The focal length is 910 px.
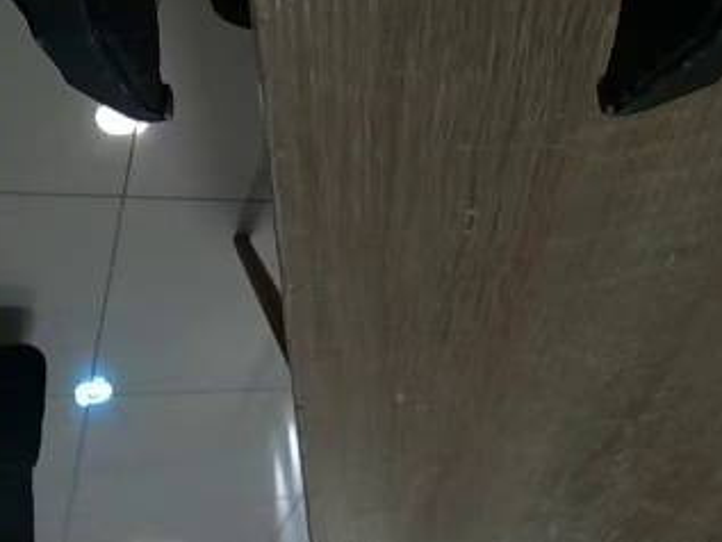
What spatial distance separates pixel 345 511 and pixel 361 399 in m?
0.10

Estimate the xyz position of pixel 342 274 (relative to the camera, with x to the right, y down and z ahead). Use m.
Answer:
(-0.005, 0.001, 0.239)

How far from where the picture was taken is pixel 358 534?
0.41m

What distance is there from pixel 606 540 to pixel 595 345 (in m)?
0.24

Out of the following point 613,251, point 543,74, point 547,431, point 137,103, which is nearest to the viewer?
point 137,103

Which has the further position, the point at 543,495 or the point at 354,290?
the point at 543,495

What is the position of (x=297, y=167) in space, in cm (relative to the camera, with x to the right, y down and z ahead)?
(-1.4, -2.3, 20.1)

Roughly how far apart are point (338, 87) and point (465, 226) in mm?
64

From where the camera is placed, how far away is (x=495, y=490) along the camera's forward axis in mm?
405

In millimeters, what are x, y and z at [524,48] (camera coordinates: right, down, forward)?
(34, -46, 188)

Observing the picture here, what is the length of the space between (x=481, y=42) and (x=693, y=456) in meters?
0.30

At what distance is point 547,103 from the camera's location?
203 millimetres

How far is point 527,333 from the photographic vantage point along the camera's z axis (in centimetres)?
29.1

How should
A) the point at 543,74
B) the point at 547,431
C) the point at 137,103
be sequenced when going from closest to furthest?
the point at 137,103
the point at 543,74
the point at 547,431

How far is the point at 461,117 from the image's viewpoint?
0.657 ft

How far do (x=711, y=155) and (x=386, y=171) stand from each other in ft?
0.29

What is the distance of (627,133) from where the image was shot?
0.22 meters

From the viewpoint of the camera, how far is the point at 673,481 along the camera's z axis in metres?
0.45

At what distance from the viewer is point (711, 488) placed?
1.543ft

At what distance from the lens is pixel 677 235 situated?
0.26 meters

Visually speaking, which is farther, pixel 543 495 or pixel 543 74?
pixel 543 495

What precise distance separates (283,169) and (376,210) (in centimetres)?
2.9

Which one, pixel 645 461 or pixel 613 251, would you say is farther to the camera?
pixel 645 461
